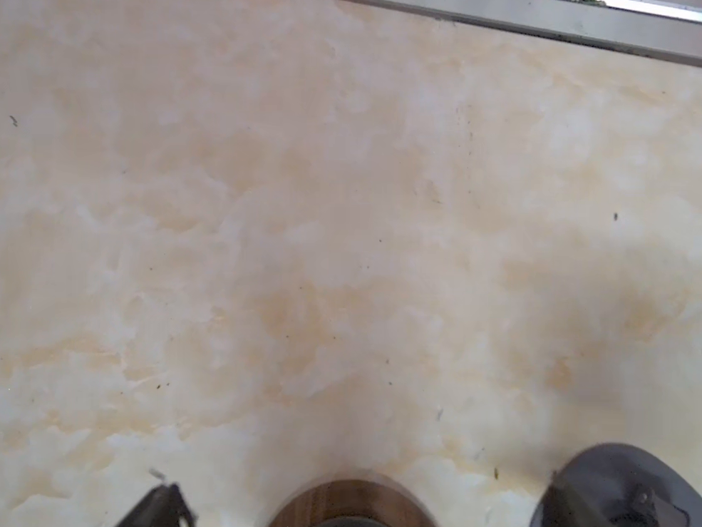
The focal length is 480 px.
Guess how far the spot at (166, 456) is from the lens. Roughly is fine.
Approx. 231 mm
How far is the spot at (434, 403) from me, looking through this camera? Roughly is fine.
Approx. 231 mm
Please tell me the depth of the spot at (250, 97) as seen from the camera. Roughly is fine.
Approx. 259 mm
I need the depth offset of the spot at (578, 3) relative to the spot at (269, 501), please. Roughly is fine.
Approx. 56 mm
